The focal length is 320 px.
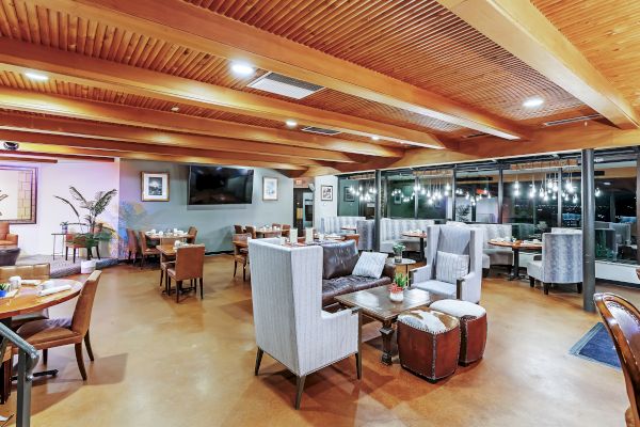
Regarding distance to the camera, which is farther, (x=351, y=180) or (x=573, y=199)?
(x=351, y=180)

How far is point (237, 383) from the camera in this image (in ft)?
9.34

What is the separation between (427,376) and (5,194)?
32.2ft

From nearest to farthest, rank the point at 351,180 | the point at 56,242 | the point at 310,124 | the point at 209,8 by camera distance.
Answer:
the point at 209,8, the point at 310,124, the point at 56,242, the point at 351,180

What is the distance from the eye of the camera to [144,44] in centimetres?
242

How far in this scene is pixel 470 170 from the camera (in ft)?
28.0

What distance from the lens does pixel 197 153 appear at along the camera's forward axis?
739cm

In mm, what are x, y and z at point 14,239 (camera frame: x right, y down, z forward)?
(-6877, 588, 7297)

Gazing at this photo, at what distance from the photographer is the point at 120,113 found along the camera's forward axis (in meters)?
3.99

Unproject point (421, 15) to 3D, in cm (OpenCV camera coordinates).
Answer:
(63, -123, 201)

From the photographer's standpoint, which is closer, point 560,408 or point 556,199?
point 560,408

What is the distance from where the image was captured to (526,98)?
359cm

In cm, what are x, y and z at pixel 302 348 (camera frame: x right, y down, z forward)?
(-14, 106, 254)

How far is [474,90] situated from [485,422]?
2.98 m

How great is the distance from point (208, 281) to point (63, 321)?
3.43 metres

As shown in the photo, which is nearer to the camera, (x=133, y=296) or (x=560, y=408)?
(x=560, y=408)

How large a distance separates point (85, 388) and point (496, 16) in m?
3.98

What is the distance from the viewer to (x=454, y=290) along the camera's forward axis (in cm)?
427

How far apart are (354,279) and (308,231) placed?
164 cm

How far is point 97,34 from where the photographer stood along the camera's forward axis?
2.27 metres

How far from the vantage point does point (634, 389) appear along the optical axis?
4.19 feet

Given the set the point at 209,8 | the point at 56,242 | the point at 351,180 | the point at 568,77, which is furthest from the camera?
the point at 351,180

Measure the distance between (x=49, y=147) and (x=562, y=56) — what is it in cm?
807
